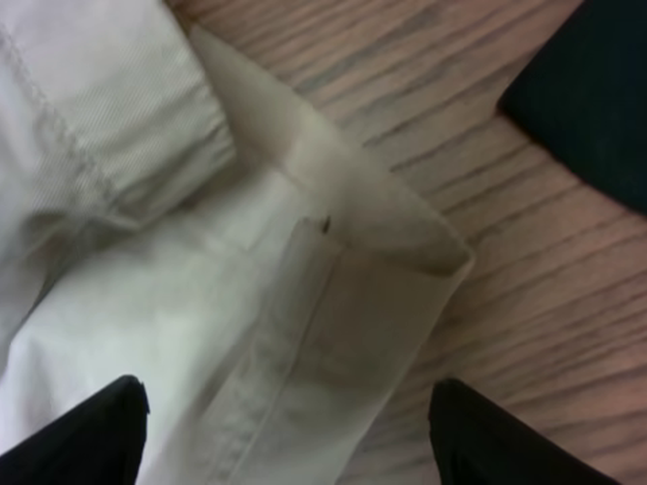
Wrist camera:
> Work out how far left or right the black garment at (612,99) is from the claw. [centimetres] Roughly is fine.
9 cm right to line up with the black garment at (612,99).
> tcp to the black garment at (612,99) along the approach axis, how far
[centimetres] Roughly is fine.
5 cm or so.
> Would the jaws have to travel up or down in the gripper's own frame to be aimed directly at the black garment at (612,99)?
In the gripper's own frame, the vertical direction toward the black garment at (612,99) is up.
